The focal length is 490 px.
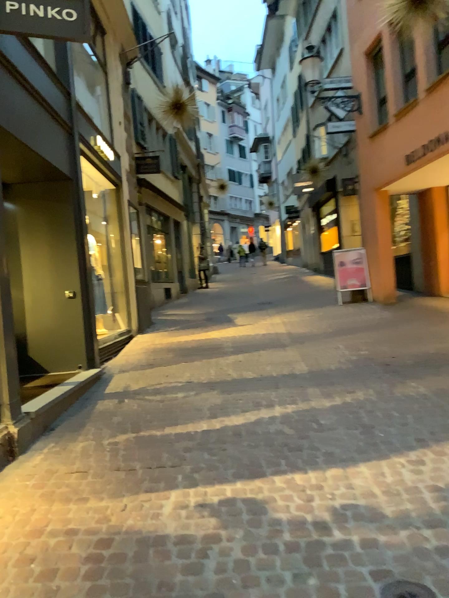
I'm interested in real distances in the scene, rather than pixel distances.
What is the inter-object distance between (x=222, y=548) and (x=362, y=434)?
1531 mm

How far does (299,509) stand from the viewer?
2482 mm

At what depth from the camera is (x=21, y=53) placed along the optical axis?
14.1 ft

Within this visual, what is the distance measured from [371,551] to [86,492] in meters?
1.58

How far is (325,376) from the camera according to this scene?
4996mm

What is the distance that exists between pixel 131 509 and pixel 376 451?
5.04 feet

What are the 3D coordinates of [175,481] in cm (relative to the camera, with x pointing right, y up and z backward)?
(-28, -110, -289)

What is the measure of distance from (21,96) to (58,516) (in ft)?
11.3

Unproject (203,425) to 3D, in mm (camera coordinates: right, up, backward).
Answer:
(-155, -1031, -3836)

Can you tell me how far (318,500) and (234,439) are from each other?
103 cm

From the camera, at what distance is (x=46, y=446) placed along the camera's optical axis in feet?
11.7

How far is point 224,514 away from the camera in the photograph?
2486mm

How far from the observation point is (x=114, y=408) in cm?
438

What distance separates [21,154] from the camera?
4645 millimetres

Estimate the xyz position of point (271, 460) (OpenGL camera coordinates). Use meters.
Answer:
(0.30, -1.05, -3.10)

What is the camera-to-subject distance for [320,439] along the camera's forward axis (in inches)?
133

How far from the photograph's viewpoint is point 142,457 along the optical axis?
3264 millimetres
